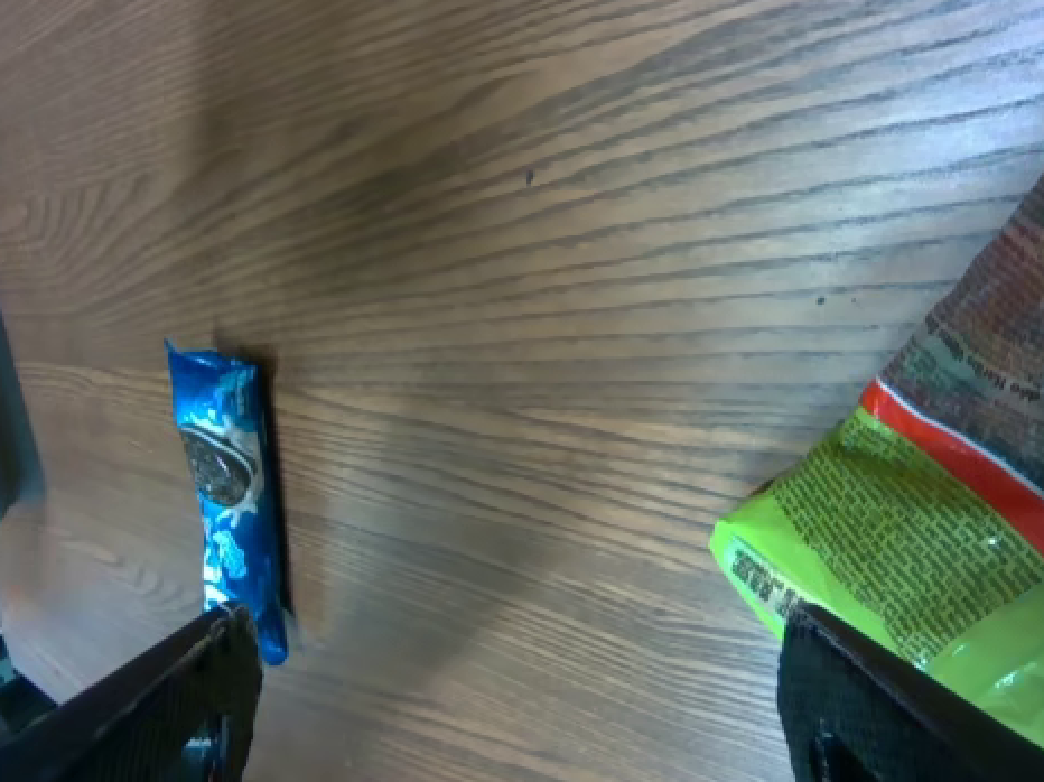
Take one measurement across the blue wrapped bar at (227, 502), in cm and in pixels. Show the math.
True size ~ 4.0 cm
Edges: (200, 506), (278, 497)
Size in pixels = sqrt((278 - 200)**2 + (506 - 497)**2) = 79 px
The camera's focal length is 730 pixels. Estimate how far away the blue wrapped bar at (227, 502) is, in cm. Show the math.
Depth = focal length * true size / size in pixels = 730 * 4.0 / 79 = 37.0 cm
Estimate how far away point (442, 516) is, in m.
0.328
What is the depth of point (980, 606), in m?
0.154
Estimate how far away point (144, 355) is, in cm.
46.7
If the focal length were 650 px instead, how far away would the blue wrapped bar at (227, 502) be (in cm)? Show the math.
Depth = focal length * true size / size in pixels = 650 * 4.0 / 79 = 32.9 cm
